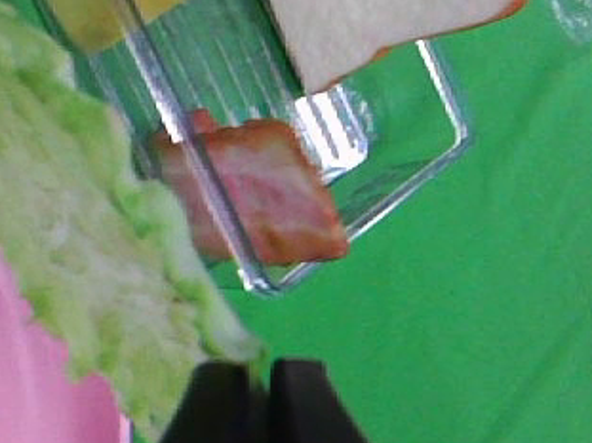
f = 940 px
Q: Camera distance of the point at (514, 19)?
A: 20.0 inches
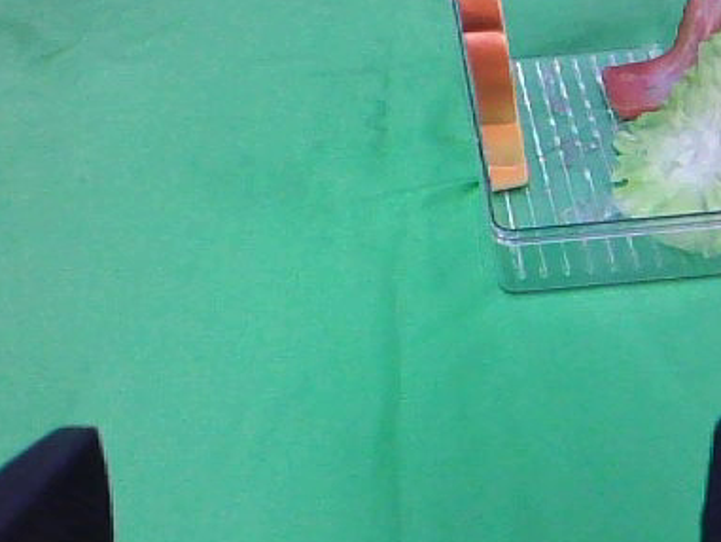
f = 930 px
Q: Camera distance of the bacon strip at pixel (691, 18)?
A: 19.2 inches
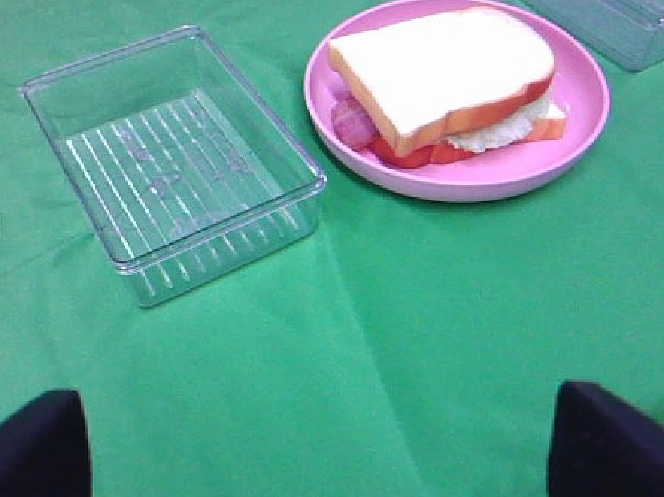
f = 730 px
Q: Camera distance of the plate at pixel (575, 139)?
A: 20.0 inches
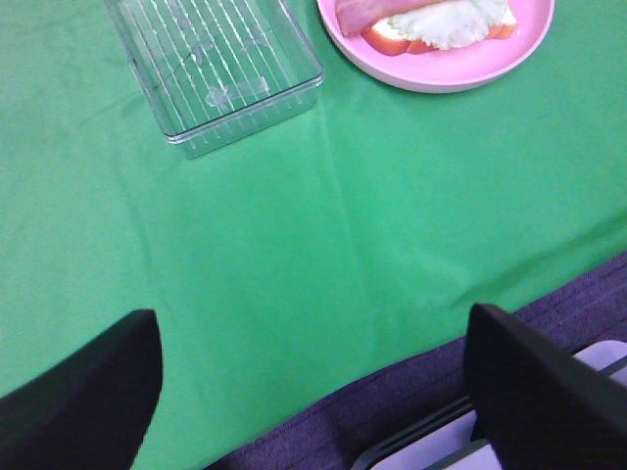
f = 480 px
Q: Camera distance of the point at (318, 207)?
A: 15.4 inches
